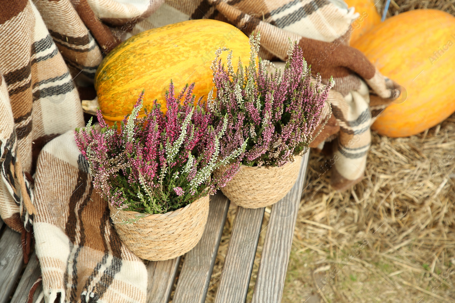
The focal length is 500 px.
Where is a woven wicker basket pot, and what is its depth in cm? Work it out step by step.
Position in the image: (162, 230)
Opposite edges: (119, 236), (204, 225)
Span in pixels = √((204 - 119)² + (236 - 225)²) = 86 px
Real span ≈ 14.7 cm
Distance = focal length × real span / span in pixels = 500 × 14.7 / 86 = 85.5 cm
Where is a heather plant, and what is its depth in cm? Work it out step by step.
Position in the image: (158, 155)
Opposite edges: (90, 164), (245, 142)
Span in pixels = √((245 - 90)² + (164 - 142)²) = 157 px
Real span ≈ 25.4 cm
Distance = focal length × real span / span in pixels = 500 × 25.4 / 157 = 80.9 cm
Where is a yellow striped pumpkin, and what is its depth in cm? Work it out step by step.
Position in the image: (164, 64)
Opposite edges: (97, 91), (241, 31)
Span in pixels = √((241 - 97)² + (91 - 31)²) = 156 px
Real span ≈ 30.8 cm
Distance = focal length × real span / span in pixels = 500 × 30.8 / 156 = 98.7 cm
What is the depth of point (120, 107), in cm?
98.4
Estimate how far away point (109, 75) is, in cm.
100.1
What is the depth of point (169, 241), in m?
0.857
